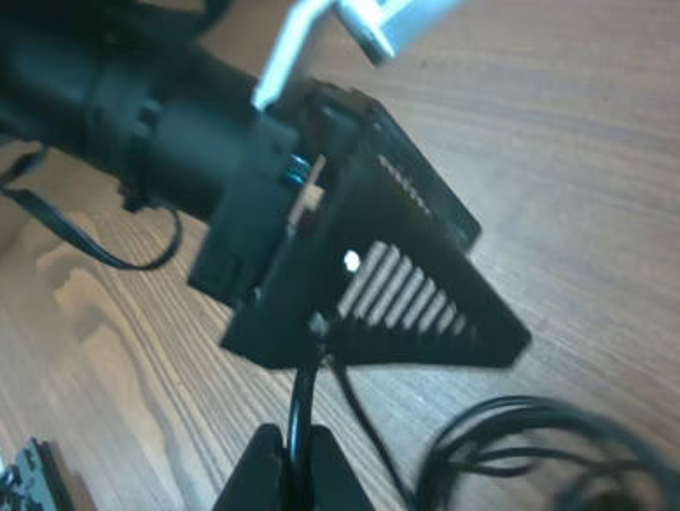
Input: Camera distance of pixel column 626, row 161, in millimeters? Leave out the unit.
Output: 410
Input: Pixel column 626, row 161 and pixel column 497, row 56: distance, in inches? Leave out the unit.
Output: 6.7
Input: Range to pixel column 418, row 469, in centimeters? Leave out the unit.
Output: 37.0
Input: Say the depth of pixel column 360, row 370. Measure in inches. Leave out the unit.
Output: 16.8
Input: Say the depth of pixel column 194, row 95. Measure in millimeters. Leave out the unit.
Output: 179
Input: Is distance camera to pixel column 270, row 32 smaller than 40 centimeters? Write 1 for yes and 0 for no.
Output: 0
